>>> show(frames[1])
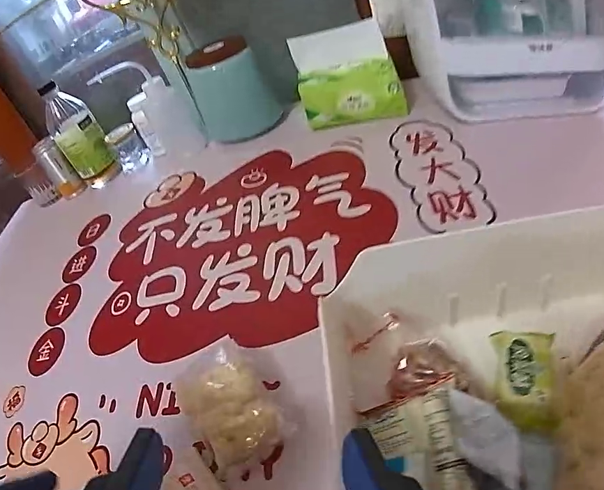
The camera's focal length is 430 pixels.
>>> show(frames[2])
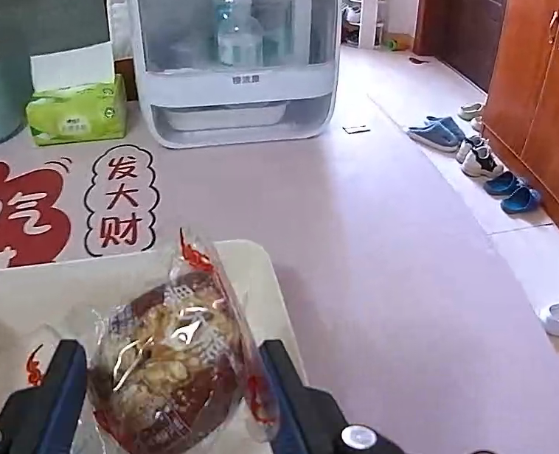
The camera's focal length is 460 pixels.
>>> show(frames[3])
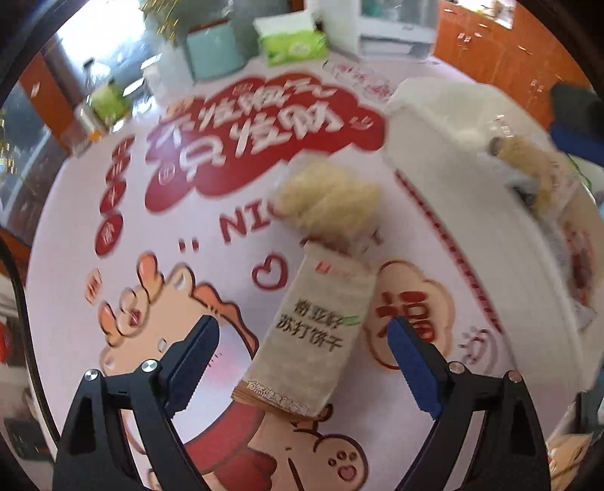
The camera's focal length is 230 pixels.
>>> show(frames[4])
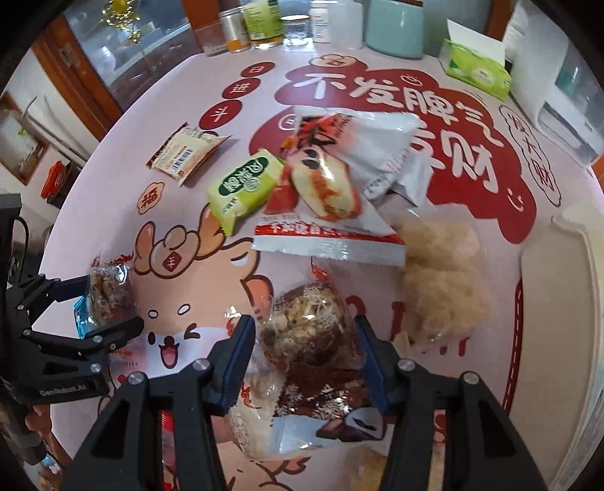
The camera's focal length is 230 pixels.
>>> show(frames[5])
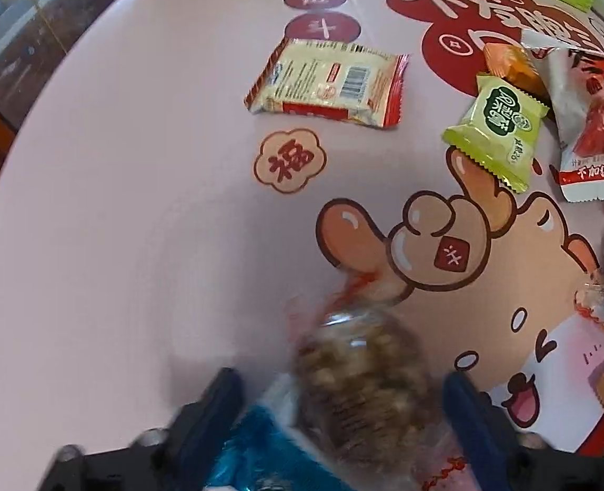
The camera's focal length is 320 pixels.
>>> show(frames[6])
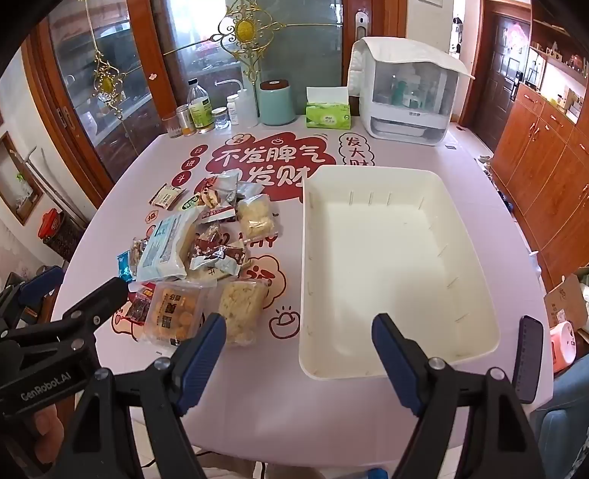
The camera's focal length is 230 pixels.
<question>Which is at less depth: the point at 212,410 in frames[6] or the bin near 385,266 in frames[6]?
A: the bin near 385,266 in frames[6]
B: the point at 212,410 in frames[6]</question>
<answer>B</answer>
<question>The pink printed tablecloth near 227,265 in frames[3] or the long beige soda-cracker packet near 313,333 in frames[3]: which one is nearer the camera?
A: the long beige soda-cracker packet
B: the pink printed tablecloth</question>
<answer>A</answer>
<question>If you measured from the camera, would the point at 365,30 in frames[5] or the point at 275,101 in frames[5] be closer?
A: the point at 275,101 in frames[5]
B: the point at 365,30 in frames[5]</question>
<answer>A</answer>
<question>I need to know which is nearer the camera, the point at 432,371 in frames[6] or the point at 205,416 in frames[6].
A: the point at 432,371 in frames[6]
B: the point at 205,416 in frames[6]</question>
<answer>A</answer>
